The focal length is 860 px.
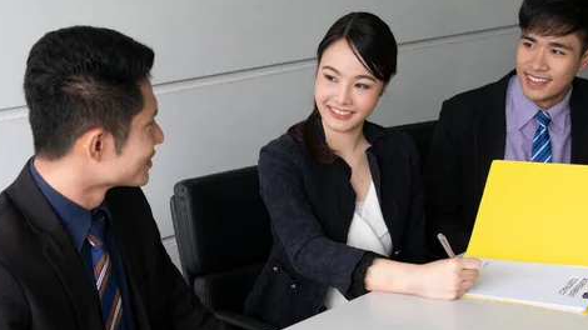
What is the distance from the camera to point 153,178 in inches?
107

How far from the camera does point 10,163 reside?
2.43 meters

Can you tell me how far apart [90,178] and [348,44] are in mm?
756

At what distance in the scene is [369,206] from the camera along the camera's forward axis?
7.12 feet

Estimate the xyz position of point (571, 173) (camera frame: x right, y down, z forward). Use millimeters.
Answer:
(631, 19, 1962)

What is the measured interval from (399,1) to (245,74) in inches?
33.4

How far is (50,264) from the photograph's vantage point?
153cm

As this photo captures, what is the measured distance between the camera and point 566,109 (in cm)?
256

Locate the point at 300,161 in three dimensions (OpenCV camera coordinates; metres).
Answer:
(0.02, -0.01, 2.09)

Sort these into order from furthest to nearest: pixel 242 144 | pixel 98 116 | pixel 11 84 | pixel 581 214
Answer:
1. pixel 242 144
2. pixel 11 84
3. pixel 581 214
4. pixel 98 116

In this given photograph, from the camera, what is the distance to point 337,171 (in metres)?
2.12

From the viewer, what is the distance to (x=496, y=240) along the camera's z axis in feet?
6.45

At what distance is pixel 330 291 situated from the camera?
2085 millimetres

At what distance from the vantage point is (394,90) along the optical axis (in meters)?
3.53

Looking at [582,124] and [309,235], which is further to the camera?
[582,124]

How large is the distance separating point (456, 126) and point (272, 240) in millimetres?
676

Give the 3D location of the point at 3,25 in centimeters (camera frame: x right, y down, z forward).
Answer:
(-78, -38, 233)

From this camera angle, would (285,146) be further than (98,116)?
Yes

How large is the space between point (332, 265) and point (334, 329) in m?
0.27

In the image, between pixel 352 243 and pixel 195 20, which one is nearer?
pixel 352 243

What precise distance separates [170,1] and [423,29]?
1292mm

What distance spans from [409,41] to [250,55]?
0.87 m

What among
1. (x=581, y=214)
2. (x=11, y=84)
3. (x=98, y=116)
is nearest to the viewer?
(x=98, y=116)
